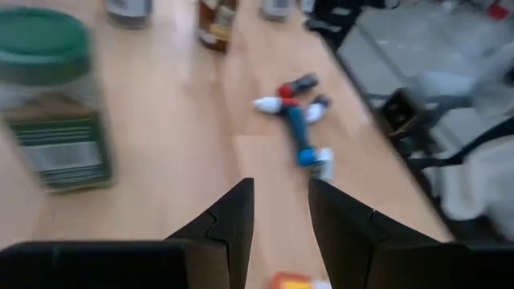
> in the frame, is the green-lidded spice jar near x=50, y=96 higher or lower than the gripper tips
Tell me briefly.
In the frame, the green-lidded spice jar near x=50, y=96 appears higher than the gripper tips.
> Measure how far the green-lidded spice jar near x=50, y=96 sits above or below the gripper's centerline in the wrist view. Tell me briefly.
About 3.7 centimetres up.
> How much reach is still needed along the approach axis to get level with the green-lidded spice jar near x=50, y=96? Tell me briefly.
About 2.3 centimetres.
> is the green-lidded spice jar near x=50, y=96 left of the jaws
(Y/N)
Y
